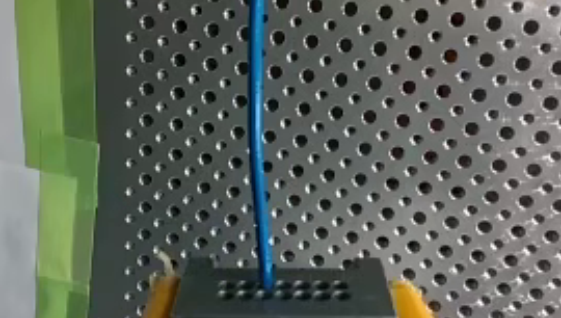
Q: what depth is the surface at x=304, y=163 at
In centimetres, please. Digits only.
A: 39.6
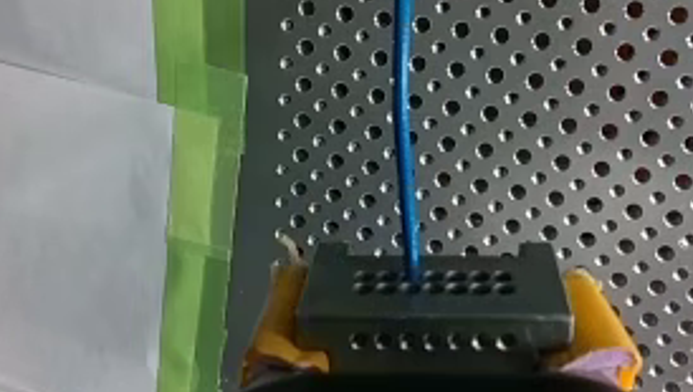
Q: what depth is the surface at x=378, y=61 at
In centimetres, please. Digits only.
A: 39.4
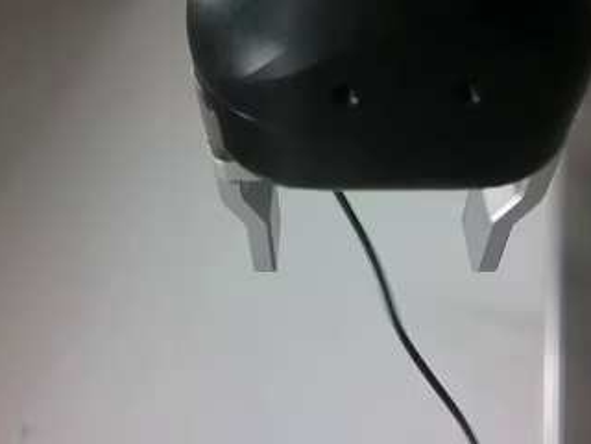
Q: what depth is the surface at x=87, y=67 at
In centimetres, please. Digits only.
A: 57.8
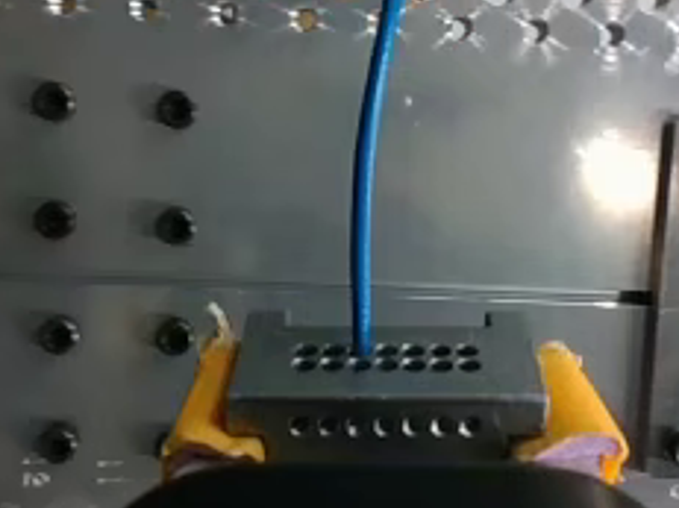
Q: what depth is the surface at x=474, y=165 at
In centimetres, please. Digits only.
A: 23.3
